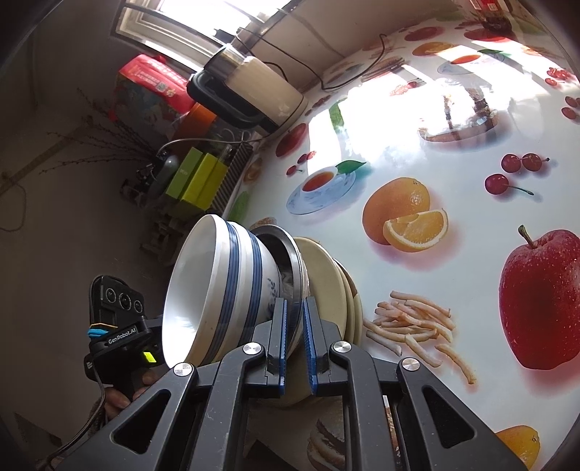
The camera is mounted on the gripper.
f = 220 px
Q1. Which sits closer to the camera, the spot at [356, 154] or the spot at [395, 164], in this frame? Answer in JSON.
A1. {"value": "spot at [395, 164]"}

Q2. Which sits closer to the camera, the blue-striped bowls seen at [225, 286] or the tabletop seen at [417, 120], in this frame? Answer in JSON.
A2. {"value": "blue-striped bowls"}

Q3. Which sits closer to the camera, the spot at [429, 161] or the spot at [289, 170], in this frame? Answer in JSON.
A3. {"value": "spot at [429, 161]"}

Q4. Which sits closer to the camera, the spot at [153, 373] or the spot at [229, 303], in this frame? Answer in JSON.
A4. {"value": "spot at [229, 303]"}

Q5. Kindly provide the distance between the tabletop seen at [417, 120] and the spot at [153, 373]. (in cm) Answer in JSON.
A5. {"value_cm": 39.9}

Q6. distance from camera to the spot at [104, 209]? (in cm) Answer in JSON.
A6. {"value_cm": 80.3}

